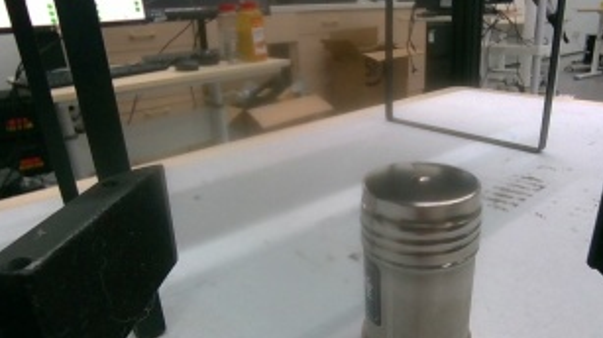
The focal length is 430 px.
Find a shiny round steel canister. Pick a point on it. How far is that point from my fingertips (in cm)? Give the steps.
Where the fingertips would meet: pixel (374, 193), depth ≈ 11.4 cm
Shiny round steel canister: pixel (419, 201), depth ≈ 13.4 cm
Forward = object depth - fingertip depth = 13.4 - 11.4 = 2.0 cm
Right of the fingertips ≈ 1.6 cm
Down from the fingertips ≈ 0.4 cm
Straight-line distance = sqrt(forward^2 + right^2 + down^2) = sqrt(2.0^2 + 1.6^2 + 0.4^2) = 2.6 cm
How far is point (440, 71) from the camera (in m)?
3.690
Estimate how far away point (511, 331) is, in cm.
18.8
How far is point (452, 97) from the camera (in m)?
0.659
